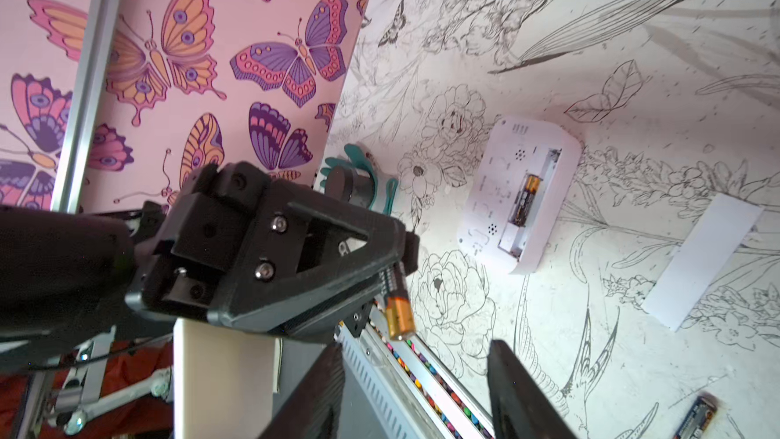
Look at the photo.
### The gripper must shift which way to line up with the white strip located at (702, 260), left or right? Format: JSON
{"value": "right"}

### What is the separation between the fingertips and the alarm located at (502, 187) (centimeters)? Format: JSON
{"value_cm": 21.5}

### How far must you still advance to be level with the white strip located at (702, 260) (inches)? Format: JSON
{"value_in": 4.2}

